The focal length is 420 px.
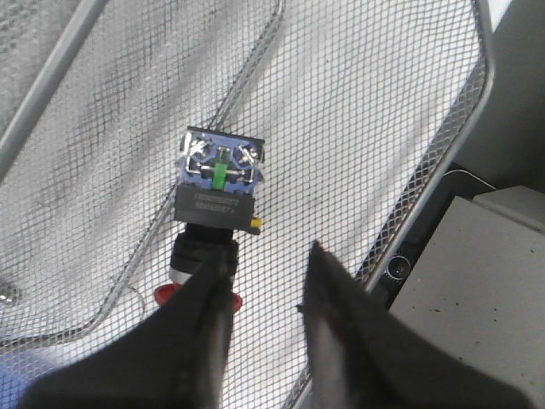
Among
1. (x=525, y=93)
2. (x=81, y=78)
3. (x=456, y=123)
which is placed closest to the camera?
(x=456, y=123)

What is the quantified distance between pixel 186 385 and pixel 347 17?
0.274m

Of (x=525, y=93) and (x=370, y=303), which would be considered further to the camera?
(x=525, y=93)

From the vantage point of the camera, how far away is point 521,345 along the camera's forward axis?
0.595m

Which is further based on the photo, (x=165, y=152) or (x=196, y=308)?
(x=165, y=152)

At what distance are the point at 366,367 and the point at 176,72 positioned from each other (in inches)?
9.73

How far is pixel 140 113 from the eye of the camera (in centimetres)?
27.9

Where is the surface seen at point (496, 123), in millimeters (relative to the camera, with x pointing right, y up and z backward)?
(549, 153, -1033)

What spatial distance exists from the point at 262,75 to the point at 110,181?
0.125 m

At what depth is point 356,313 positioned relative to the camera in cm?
8.5

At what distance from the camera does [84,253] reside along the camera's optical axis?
285mm

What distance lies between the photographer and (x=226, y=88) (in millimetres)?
284

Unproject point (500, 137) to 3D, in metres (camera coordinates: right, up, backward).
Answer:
(0.558, 0.118, -1.034)

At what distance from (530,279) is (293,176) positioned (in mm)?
524

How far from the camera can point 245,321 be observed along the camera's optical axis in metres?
0.293

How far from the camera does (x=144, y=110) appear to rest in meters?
0.279

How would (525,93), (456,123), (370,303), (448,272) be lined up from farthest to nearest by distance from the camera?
(525,93)
(448,272)
(456,123)
(370,303)

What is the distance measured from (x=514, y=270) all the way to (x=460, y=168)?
39.1 centimetres

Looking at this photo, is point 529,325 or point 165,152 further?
point 529,325

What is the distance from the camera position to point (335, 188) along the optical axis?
0.950ft

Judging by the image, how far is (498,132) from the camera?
1034 mm

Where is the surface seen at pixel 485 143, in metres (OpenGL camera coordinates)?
(0.522, 0.103, -1.034)

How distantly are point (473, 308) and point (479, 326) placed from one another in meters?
0.034
